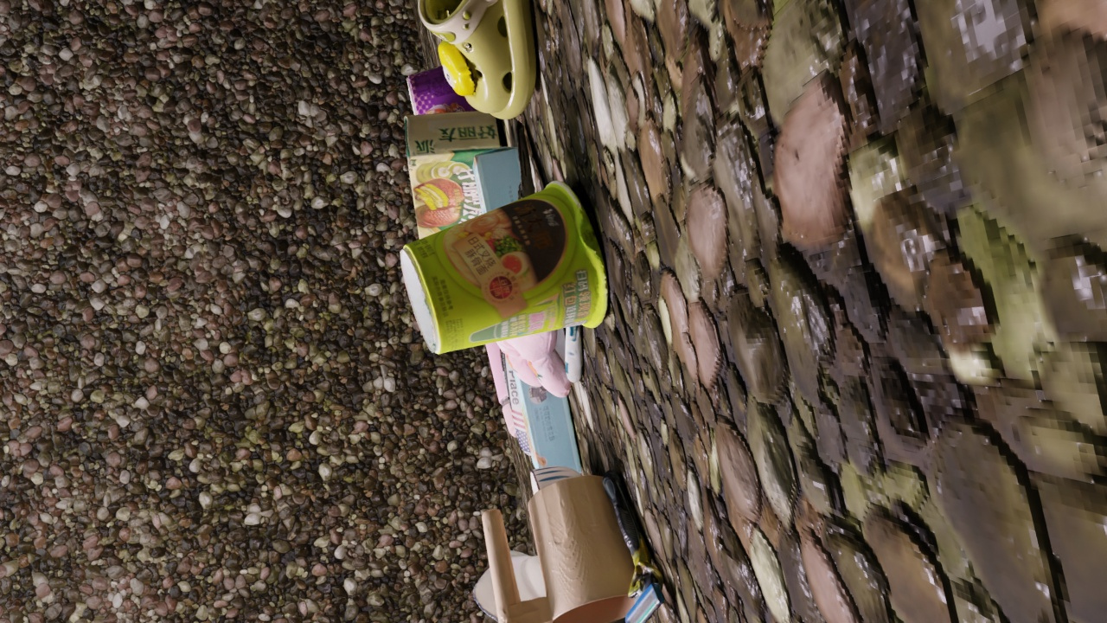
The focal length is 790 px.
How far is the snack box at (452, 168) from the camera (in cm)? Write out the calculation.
Edge pixels: (421, 114), (421, 238)
Real size: about 16.3 cm
Size in the image = 238 - 114 = 124 px
Distance from the camera = focal length * real size / size in the image = 790 * 16.3 / 124 = 103.8 cm
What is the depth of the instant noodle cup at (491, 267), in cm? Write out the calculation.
Edge pixels: (413, 313), (598, 244)
Real size: about 14.1 cm
Size in the image = sqrt((598 - 413)^2 + (313 - 244)^2) = 197 px
Distance from the camera = focal length * real size / size in the image = 790 * 14.1 / 197 = 56.5 cm
